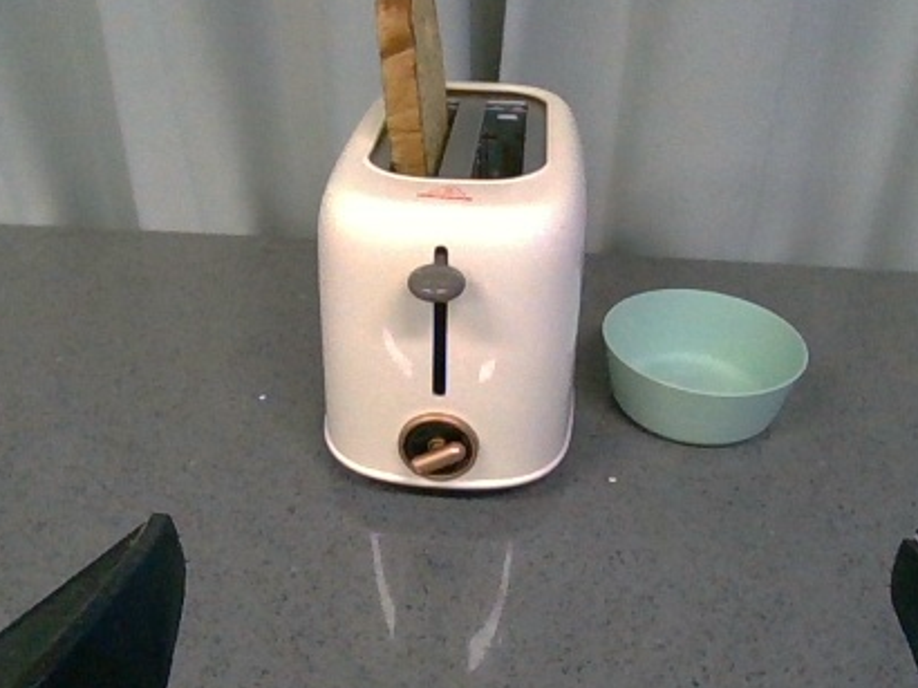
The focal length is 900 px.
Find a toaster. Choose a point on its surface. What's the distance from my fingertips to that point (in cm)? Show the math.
Where the fingertips would meet: pixel (529, 553), depth: about 10.2 cm
Toaster: pixel (448, 272), depth: about 37.2 cm
Forward = object depth - fingertip depth = 37.2 - 10.2 = 27.0 cm
Right of the fingertips: about -1.0 cm
Down from the fingertips: about -6.0 cm
Distance = sqrt(forward^2 + right^2 + down^2) = sqrt(27.0^2 + (-1.0)^2 + (-6.0)^2) = 27.7 cm
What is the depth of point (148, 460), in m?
0.489
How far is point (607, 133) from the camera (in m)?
0.681
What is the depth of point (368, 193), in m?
0.394
